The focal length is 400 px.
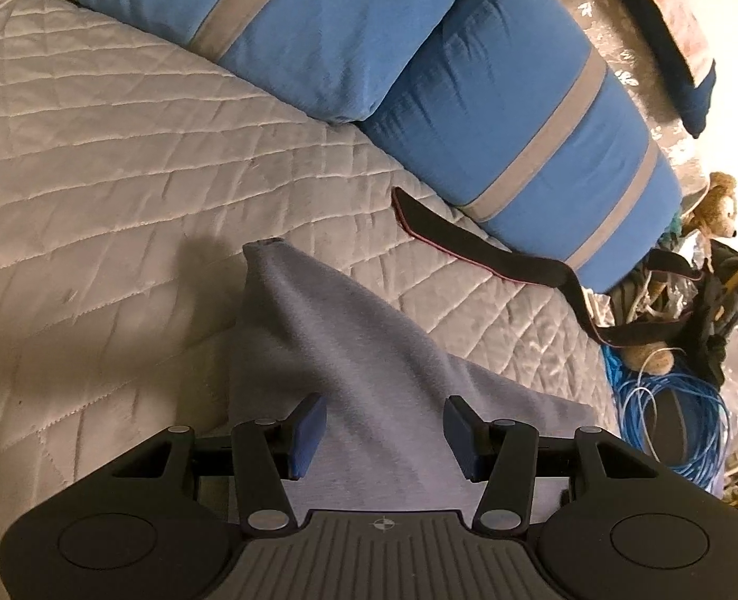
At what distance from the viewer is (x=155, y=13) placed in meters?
0.27

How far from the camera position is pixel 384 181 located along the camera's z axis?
41.9 centimetres

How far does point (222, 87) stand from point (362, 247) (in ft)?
0.71

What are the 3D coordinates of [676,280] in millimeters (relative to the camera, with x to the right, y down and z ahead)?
(638, -47, 634)

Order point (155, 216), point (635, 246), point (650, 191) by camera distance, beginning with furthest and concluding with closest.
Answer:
point (635, 246)
point (650, 191)
point (155, 216)

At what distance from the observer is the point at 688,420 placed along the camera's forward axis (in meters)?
0.59

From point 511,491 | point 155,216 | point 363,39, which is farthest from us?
point 363,39

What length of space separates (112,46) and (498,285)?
20.99 inches

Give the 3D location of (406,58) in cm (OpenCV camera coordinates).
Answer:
(4.0, -27.6, 38.7)

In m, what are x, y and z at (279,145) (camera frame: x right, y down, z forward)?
(-0.083, -0.142, 0.337)

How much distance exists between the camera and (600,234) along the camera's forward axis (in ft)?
1.89

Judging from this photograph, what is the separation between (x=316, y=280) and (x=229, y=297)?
0.193ft

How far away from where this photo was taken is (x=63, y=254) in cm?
16.7

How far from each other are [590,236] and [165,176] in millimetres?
611

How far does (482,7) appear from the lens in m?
0.35

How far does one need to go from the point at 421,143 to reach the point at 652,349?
61.5 centimetres

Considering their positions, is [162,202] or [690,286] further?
[690,286]

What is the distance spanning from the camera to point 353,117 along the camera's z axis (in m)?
0.41

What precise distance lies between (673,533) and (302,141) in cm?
38.9

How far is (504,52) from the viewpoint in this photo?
38.0 centimetres

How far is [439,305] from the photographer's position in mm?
393

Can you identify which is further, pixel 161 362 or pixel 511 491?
pixel 161 362

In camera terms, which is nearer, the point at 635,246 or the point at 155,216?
the point at 155,216
